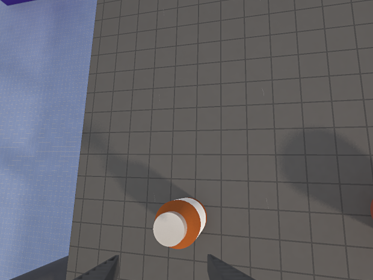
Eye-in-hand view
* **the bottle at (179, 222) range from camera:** 21.5 centimetres
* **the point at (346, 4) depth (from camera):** 33.5 centimetres
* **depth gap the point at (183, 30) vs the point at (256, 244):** 7.9 centimetres
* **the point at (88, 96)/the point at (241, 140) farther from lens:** The point at (88, 96)
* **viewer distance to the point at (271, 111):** 32.5 centimetres
